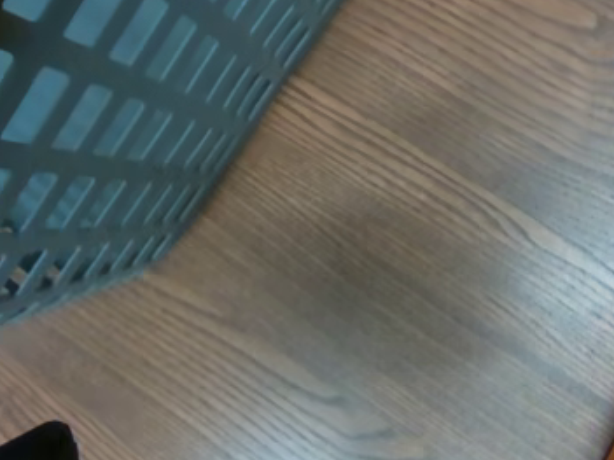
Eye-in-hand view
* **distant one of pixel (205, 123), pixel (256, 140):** Pixel (256, 140).
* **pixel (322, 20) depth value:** 35.6 cm.
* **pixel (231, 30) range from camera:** 26.6 cm.
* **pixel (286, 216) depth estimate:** 38.3 cm.
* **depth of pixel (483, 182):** 34.7 cm.
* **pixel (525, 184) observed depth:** 34.0 cm.
